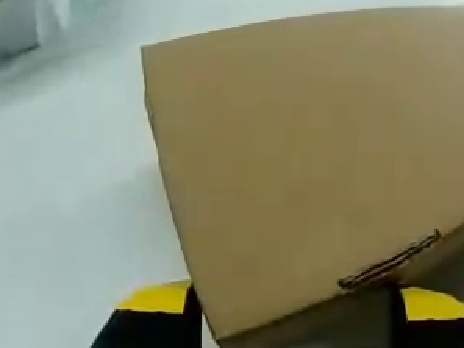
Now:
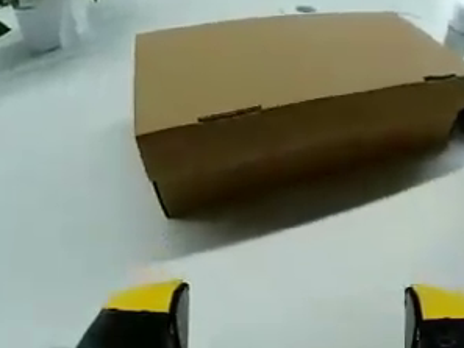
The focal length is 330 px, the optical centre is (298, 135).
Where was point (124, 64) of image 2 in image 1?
[122, 69]
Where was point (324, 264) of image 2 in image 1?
out of view
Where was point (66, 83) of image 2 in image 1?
[47, 101]
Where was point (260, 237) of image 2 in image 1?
out of view
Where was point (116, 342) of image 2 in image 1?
on the gripper
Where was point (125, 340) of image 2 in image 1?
on the gripper
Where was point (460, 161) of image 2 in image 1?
out of view
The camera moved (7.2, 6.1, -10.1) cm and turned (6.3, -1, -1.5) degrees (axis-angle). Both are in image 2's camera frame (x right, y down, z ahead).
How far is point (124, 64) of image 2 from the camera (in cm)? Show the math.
In image 1: (122, 69)
Lens distortion: too large to triangulate
Depth ≈ 41.5 cm
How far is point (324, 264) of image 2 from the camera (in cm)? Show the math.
In image 1: out of view, so can't triangulate
Depth ≈ 22.4 cm
